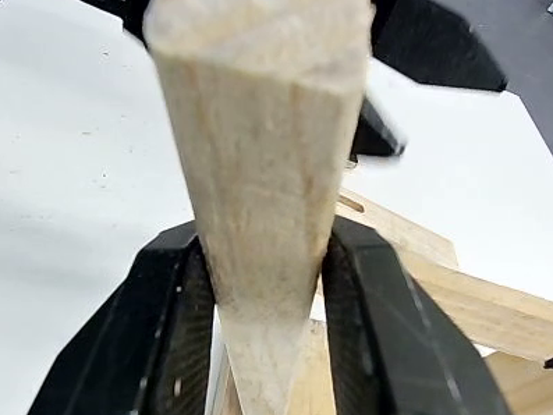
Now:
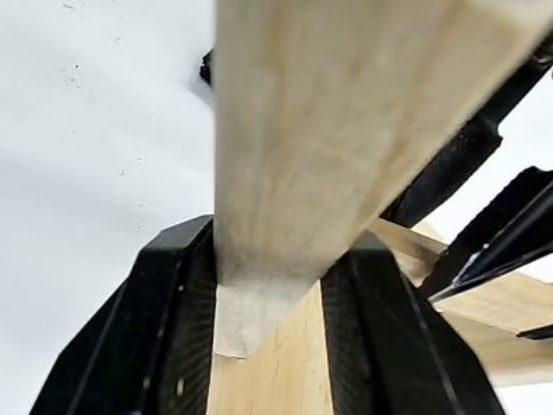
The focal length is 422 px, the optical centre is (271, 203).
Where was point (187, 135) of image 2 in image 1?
hidden
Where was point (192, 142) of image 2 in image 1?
hidden
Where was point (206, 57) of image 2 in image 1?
hidden
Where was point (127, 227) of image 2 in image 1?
hidden
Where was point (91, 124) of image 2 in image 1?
[127, 215]
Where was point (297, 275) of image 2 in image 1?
on the gripper
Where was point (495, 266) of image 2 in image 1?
moved
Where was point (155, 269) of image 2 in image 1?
on the gripper
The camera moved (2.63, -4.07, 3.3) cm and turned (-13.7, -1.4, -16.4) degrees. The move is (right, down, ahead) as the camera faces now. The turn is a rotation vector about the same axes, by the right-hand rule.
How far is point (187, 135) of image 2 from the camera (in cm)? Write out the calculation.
In image 1: hidden, so can't triangulate
Depth by eye ≈ 28.1 cm
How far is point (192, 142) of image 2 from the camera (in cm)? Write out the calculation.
In image 1: hidden, so can't triangulate
Depth by eye ≈ 28.2 cm
